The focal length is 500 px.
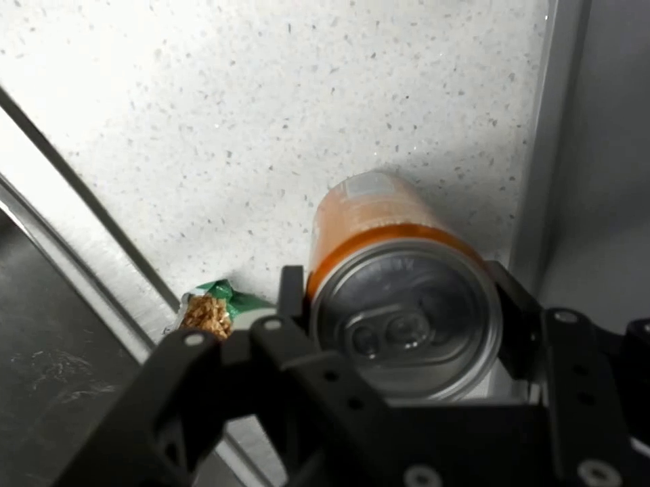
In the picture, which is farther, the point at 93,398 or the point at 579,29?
the point at 93,398

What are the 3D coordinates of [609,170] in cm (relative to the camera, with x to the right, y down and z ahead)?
(13.0, -3.4, 23.6)

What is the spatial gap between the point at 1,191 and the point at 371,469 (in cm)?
26.0

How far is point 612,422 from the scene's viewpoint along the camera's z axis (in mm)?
86

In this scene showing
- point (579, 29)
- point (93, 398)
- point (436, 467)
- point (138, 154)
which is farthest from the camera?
point (93, 398)

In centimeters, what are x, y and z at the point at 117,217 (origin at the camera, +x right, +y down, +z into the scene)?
(-10.9, -1.4, 25.6)

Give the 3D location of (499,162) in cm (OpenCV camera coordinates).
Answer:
(8.1, -3.8, 23.6)

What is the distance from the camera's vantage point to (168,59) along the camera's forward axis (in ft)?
0.75

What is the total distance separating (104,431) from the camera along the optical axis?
8.7cm

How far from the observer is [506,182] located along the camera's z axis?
0.782 ft

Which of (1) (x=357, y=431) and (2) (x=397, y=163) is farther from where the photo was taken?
(2) (x=397, y=163)

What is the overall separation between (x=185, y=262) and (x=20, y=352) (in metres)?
0.23

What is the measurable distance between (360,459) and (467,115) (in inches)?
7.44

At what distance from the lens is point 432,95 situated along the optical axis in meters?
0.23

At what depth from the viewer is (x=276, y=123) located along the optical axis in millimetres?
236

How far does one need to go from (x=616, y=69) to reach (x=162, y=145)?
209mm

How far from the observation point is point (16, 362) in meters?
0.40

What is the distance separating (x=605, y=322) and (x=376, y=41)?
18.2 cm

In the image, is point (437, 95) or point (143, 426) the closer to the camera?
point (143, 426)

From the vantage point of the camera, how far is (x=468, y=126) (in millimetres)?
231

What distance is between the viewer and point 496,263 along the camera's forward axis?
16.4 centimetres

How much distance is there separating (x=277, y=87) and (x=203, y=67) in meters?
0.04

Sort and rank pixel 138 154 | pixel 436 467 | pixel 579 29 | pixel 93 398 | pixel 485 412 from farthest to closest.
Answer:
pixel 93 398 → pixel 138 154 → pixel 579 29 → pixel 485 412 → pixel 436 467
